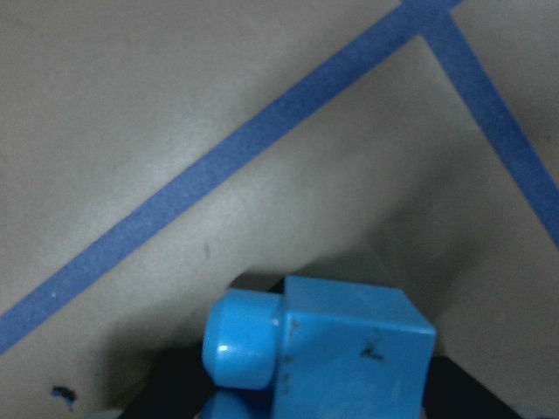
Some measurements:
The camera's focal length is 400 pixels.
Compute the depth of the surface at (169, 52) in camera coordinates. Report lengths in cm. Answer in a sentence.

The surface at (169, 52) sits 12.1 cm from the camera.

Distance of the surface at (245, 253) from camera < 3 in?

No.

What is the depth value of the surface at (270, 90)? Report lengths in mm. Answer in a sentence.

Seen from the camera, the surface at (270, 90) lies at a depth of 122 mm.

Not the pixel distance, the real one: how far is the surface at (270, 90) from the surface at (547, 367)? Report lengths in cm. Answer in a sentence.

The surface at (270, 90) and the surface at (547, 367) are 12.9 cm apart.

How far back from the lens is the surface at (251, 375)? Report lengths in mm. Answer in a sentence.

Seen from the camera, the surface at (251, 375) lies at a depth of 104 mm.

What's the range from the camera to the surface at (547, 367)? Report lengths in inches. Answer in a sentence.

The depth of the surface at (547, 367) is 5.3 in.

